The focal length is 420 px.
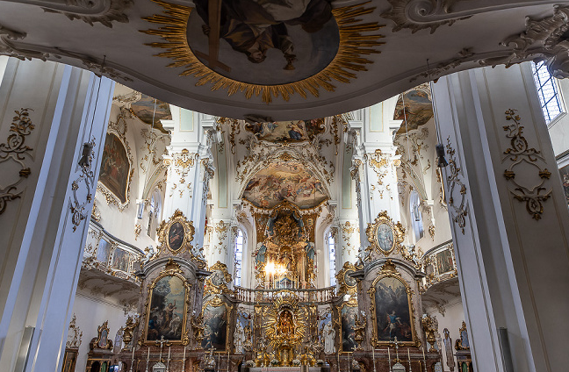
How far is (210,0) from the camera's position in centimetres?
429

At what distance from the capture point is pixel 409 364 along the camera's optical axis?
11062 millimetres

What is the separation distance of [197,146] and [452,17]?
10.9 meters

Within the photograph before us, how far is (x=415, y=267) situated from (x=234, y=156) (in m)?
12.2

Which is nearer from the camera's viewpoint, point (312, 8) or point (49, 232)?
point (312, 8)

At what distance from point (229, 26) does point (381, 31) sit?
1.72 meters

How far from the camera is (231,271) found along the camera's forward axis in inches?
842

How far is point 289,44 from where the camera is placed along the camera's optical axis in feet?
16.6

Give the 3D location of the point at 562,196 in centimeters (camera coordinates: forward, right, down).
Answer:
(536, 356, 14)

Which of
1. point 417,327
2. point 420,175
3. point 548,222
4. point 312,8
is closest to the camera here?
point 312,8

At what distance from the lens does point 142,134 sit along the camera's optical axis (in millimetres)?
18661

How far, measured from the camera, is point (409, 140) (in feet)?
60.3

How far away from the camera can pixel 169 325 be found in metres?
11.8

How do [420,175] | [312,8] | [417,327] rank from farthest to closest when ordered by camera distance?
1. [420,175]
2. [417,327]
3. [312,8]

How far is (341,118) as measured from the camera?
18.2m

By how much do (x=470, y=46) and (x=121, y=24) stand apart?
13.1ft

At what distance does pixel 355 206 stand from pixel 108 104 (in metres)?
15.5

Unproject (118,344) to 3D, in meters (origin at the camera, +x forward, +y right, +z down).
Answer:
(17.05, -6.78, 6.49)

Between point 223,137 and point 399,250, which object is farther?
point 223,137

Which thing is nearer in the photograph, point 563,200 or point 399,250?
point 563,200

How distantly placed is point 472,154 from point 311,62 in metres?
2.61

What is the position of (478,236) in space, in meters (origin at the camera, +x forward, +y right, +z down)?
(5.45, 2.53, 0.66)

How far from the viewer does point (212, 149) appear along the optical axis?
20062 millimetres
